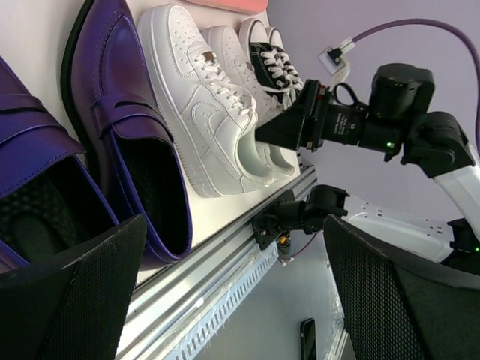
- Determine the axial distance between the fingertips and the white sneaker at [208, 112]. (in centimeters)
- 23.4 cm
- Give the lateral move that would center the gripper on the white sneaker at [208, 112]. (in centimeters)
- 3.7 cm left
